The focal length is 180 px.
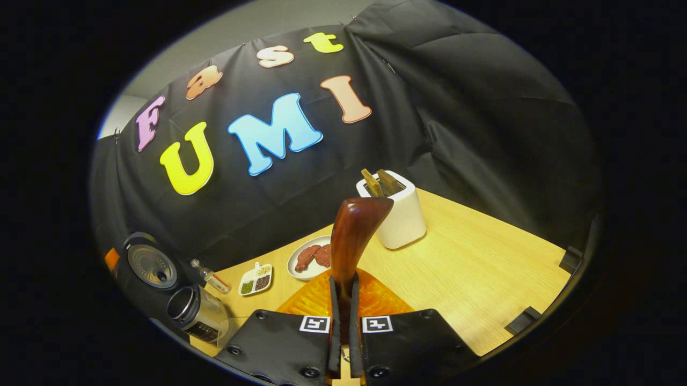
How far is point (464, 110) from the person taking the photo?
0.50m

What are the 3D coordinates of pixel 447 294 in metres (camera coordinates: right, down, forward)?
(0.190, 0.208, 0.225)

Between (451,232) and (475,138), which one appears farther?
(475,138)

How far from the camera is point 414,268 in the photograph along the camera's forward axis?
328 mm

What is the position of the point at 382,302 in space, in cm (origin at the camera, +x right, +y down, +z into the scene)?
(2.2, 7.2, 8.3)

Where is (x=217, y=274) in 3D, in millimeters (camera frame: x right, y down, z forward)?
(-680, 471, 624)

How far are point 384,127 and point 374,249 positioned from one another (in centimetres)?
67.8

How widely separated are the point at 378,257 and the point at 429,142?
2.365ft

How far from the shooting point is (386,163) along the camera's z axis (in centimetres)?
85.4

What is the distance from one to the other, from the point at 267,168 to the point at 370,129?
20.70 inches

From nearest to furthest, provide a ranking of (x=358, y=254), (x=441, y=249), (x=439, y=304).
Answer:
(x=358, y=254)
(x=439, y=304)
(x=441, y=249)

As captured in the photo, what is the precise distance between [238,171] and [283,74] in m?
0.58

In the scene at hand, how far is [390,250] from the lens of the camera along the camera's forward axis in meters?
0.42

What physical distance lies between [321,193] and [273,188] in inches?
8.65

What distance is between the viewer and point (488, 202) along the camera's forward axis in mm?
587

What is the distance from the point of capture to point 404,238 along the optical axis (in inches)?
15.18

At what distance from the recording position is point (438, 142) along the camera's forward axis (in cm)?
73.7

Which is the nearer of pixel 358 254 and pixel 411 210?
pixel 358 254

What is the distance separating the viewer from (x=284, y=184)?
2.353 ft

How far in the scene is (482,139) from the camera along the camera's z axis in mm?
508

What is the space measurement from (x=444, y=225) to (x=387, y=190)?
19.9 centimetres

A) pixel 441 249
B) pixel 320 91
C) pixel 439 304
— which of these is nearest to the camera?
pixel 439 304

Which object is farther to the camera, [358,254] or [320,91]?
[320,91]
